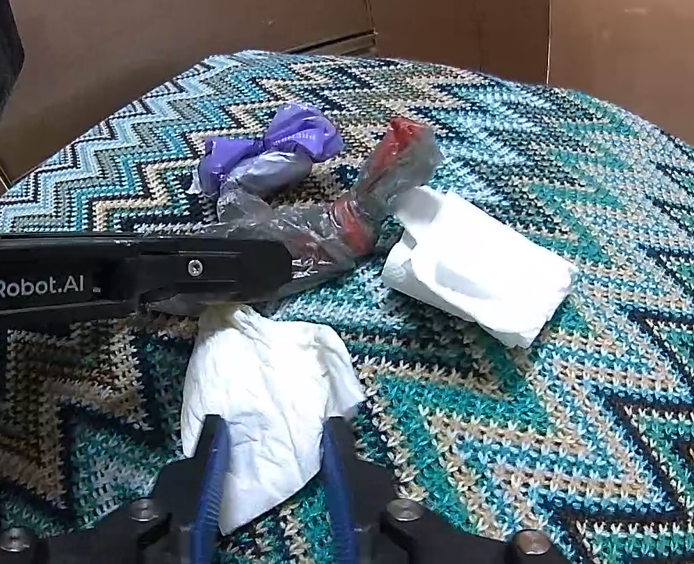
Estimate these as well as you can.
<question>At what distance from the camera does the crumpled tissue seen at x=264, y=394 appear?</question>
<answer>122 millimetres</answer>
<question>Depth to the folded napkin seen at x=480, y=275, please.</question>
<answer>137 millimetres</answer>
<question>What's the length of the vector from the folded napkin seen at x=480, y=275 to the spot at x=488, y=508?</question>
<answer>72 millimetres</answer>
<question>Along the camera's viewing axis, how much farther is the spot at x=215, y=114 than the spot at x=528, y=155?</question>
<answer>79 millimetres</answer>
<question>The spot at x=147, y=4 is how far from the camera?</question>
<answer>381 millimetres</answer>
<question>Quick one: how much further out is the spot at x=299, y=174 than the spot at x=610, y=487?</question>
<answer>95 millimetres</answer>
